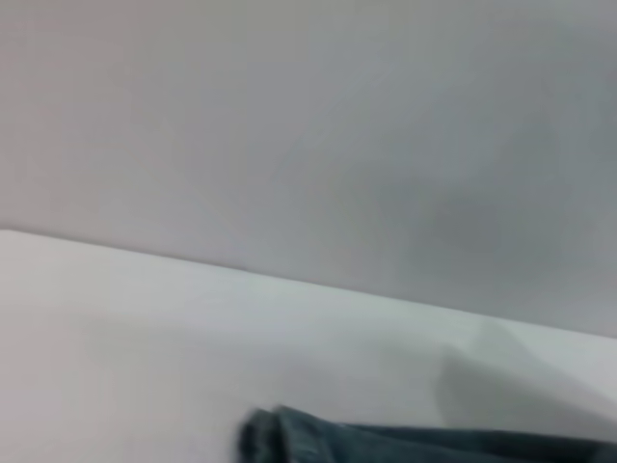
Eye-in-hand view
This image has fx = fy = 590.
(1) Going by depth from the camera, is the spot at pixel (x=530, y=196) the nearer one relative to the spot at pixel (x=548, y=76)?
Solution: Nope.
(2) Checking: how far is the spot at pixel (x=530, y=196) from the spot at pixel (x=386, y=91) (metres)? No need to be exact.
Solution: Approximately 0.11 m.
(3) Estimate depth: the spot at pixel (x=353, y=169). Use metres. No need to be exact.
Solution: Estimated at 0.31 m.
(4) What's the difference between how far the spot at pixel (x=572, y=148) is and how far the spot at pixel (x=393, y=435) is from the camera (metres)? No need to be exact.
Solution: It's 0.04 m farther away.
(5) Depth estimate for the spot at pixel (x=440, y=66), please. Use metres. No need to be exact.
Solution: 0.28 m.
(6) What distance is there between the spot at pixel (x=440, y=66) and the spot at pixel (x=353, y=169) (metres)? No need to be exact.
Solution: About 0.07 m, straight-line.
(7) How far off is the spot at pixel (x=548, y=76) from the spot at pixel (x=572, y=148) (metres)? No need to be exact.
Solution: Close to 0.05 m.
